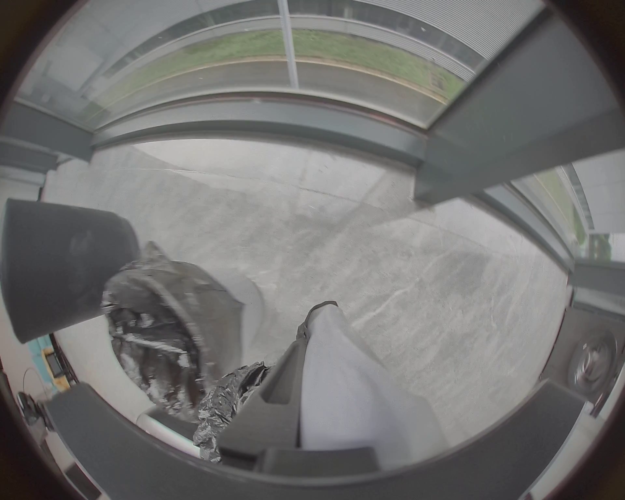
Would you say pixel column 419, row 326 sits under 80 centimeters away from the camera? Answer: yes
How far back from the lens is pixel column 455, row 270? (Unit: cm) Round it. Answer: 37 centimeters
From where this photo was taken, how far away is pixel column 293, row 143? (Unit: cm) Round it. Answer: 36 centimeters
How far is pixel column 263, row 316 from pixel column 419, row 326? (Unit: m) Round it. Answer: 0.40 meters
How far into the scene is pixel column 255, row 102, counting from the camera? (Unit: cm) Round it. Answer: 31 centimeters
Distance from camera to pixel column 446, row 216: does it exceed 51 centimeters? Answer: no
